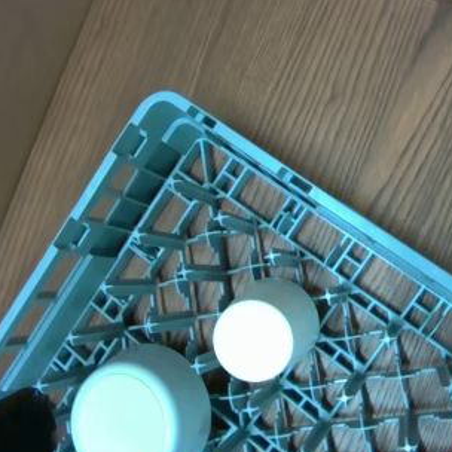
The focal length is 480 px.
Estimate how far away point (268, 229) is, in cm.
46.5
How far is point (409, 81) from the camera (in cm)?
45.0
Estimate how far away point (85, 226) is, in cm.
42.8
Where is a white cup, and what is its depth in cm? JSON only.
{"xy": [269, 323], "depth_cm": 33.0}
